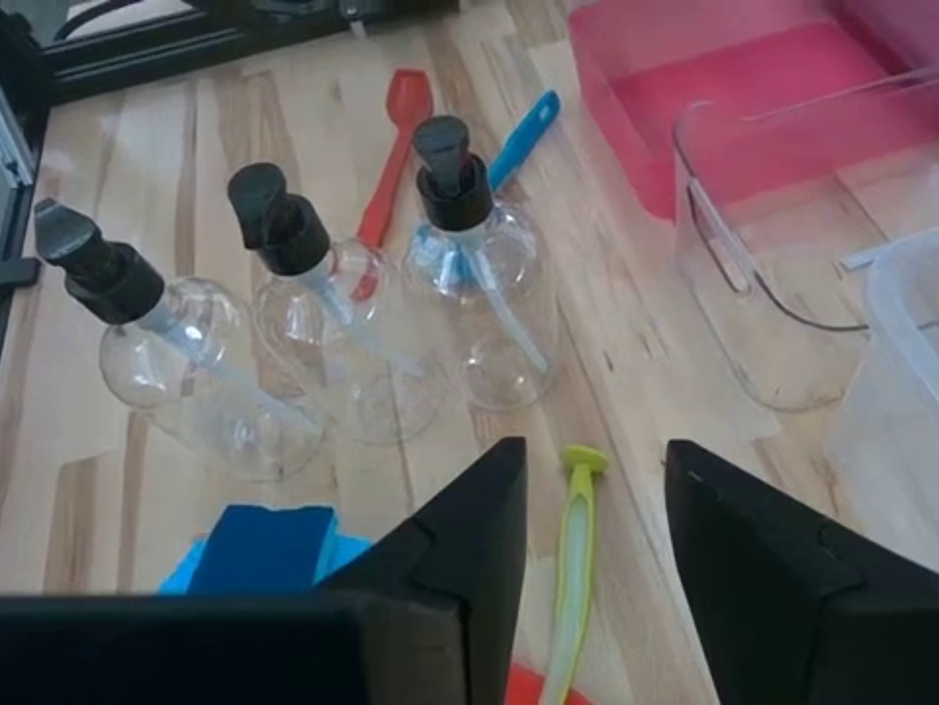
Is the yellow-green brush at (574,559) still farther away than 8cm along the line the tool tip is pointing? Write 1 for yes and 0 for no. 1
on the wrist cam picture how far up or down is the yellow-green brush at (574,559) from where the fingers aim
Report lengths in centimetres. Answer in a sentence. In the wrist camera image, the vertical offset of the yellow-green brush at (574,559) from the gripper's pointing line is 18cm down.
